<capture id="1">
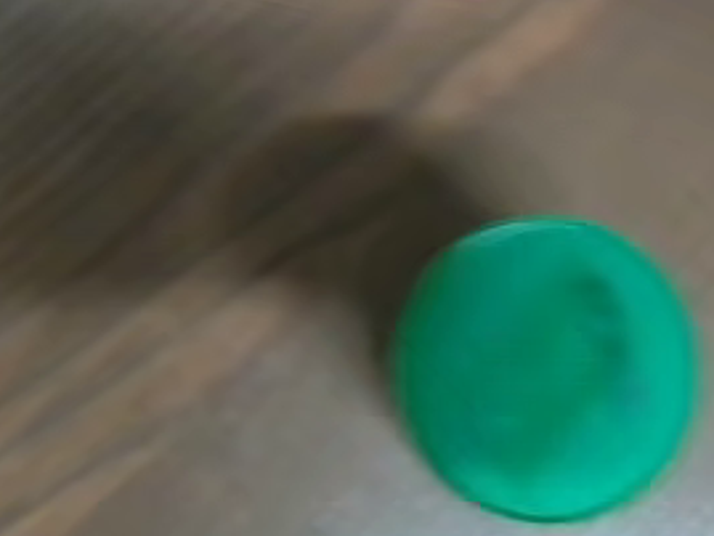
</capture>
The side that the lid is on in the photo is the right.
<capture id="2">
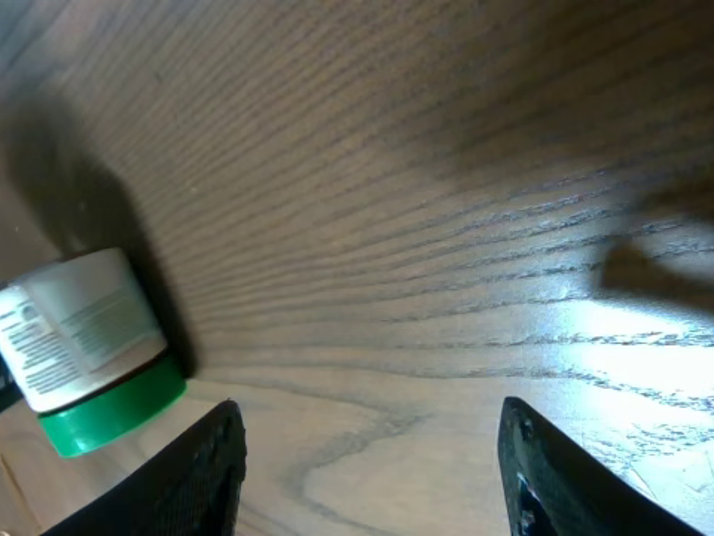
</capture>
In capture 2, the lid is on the left.
